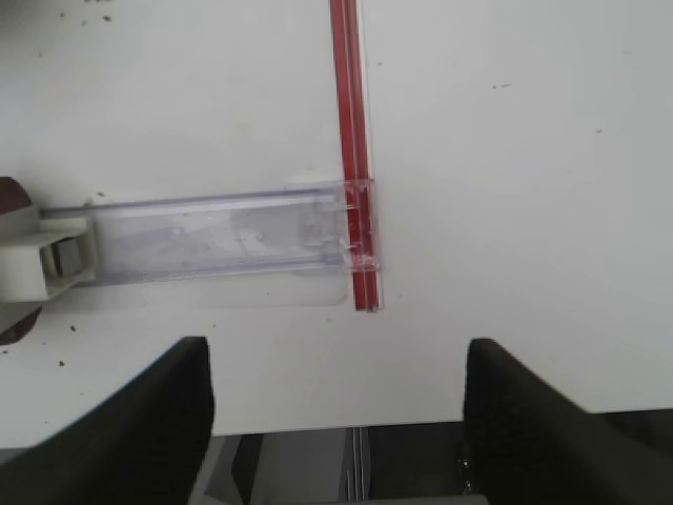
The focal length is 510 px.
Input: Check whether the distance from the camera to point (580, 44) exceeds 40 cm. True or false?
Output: False
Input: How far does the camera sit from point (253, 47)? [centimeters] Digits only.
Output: 19.9
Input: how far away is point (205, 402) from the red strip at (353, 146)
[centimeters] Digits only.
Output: 12.3
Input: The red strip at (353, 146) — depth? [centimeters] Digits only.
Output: 20.7
